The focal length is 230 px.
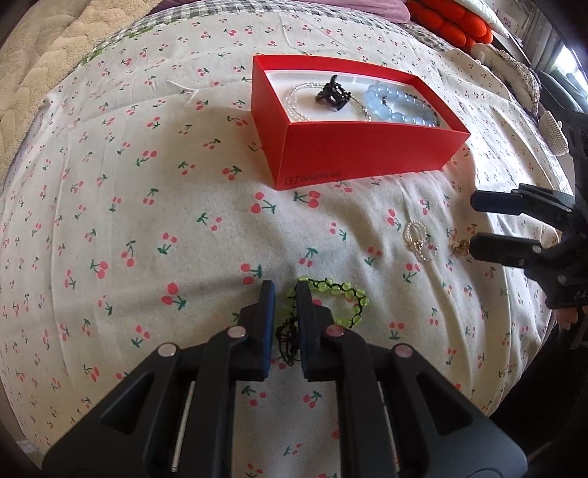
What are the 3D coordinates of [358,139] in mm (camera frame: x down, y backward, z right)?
(-54, -121, 44)

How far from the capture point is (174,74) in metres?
0.173

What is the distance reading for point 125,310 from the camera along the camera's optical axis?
10.4cm

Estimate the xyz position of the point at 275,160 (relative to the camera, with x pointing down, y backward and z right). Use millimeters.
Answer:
(-44, -135, -6)

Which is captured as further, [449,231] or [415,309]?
[449,231]

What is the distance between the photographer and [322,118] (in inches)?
5.39

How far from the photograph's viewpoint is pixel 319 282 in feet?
0.416

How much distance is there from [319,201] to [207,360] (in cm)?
11.8

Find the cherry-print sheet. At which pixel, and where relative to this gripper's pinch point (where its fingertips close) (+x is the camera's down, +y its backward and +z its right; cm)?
[146,205], offset (-5.2, 0.1, -9.1)

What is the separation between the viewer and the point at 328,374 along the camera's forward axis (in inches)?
2.53

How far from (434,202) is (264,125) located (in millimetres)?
156

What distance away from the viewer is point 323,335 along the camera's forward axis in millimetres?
75

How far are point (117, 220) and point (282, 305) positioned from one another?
0.123m

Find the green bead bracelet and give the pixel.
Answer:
[330, 301]

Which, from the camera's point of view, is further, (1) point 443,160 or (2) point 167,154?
(1) point 443,160

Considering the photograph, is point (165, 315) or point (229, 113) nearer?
point (165, 315)

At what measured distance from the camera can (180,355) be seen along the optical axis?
0.065 m

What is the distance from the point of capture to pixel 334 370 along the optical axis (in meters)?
0.064

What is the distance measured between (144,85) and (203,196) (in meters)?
0.163
